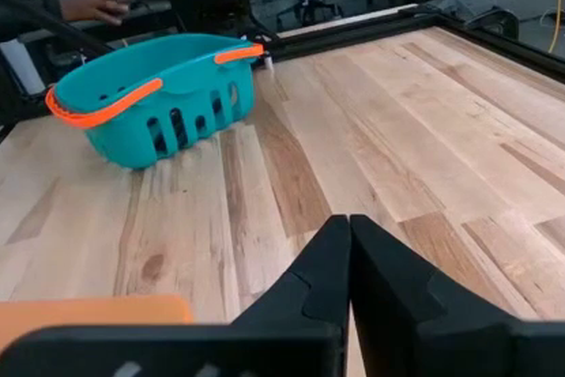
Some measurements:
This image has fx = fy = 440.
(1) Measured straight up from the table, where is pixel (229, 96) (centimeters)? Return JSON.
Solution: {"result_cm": 4.1}
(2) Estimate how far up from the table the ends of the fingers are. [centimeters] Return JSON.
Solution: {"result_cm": 16.7}
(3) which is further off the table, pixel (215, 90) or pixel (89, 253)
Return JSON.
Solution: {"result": "pixel (215, 90)"}
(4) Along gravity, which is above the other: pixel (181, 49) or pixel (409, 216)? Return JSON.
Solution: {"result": "pixel (181, 49)"}
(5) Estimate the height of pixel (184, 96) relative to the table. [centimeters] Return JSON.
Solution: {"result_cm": 6.8}
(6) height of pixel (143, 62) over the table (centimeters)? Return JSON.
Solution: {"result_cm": 7.6}
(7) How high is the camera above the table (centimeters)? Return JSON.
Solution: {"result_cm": 24.1}
